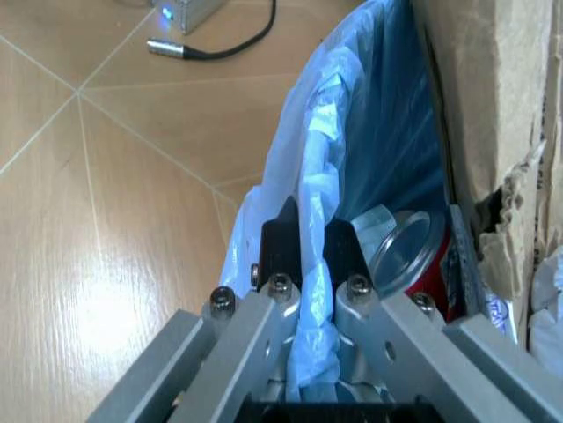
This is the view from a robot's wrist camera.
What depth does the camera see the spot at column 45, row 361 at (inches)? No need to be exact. roughly 11 in
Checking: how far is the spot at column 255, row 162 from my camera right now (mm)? roughly 425 mm
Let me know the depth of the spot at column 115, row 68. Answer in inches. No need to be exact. roughly 16 in
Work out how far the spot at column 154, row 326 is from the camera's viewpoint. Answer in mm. roughly 311 mm
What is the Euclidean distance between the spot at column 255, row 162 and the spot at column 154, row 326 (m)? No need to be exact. roughly 0.21 m
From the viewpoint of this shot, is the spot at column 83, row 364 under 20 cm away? no
